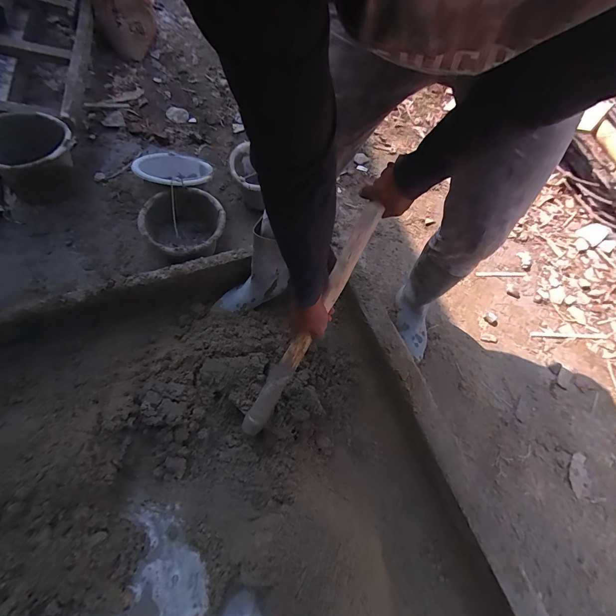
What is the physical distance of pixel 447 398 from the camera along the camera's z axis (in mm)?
961

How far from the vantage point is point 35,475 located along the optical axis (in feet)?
1.95

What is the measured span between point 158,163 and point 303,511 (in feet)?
3.84

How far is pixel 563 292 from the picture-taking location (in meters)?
1.17

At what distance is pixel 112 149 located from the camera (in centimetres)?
133.3

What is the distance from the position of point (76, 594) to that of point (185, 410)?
0.34 metres

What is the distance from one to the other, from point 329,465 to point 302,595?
0.27m

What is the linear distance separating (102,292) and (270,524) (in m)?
0.74

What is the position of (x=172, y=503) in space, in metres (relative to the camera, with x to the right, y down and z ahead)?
(-0.283, 0.408, 0.666)

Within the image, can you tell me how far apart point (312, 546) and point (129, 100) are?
185.8cm

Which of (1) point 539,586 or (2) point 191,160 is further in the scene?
(2) point 191,160

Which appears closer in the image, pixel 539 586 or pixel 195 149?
pixel 539 586

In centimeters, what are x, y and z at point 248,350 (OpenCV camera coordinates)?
(-16.7, 11.9, 89.9)

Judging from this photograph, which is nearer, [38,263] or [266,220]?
[266,220]

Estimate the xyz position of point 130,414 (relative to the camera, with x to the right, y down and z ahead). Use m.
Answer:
(-0.392, 0.237, 0.706)

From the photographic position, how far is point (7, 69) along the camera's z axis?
1306mm

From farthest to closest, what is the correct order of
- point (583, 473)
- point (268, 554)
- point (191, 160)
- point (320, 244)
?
point (191, 160) > point (583, 473) > point (268, 554) > point (320, 244)

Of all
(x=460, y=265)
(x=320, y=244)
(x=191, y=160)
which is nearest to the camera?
(x=320, y=244)

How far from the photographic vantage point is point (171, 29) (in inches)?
71.27

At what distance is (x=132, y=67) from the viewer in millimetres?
1606

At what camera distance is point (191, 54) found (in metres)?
1.72

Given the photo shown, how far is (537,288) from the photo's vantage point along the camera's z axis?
1.18 metres

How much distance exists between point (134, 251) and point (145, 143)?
0.56 meters
